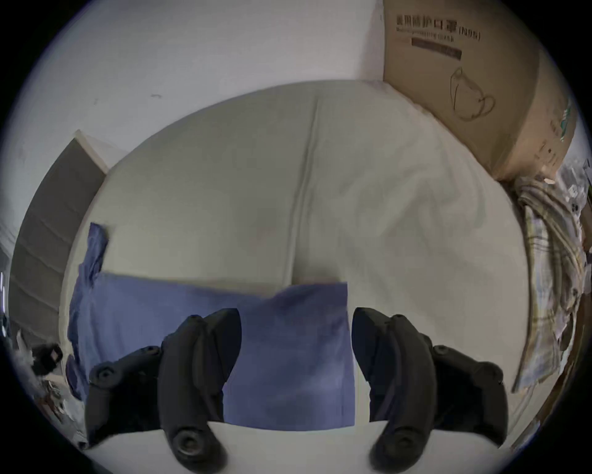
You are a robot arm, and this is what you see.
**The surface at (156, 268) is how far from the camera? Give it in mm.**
Close to 181 mm.

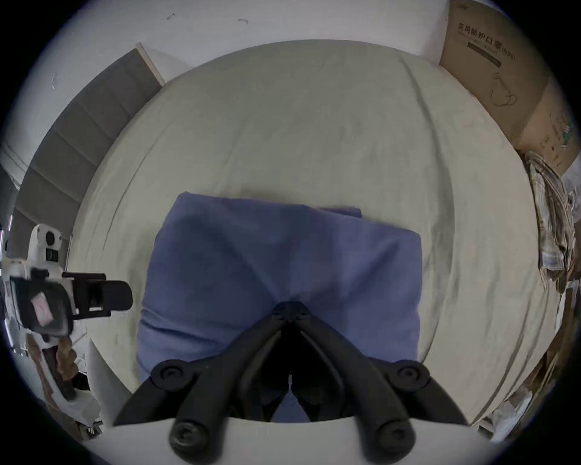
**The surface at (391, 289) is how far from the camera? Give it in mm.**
Close to 114 mm.

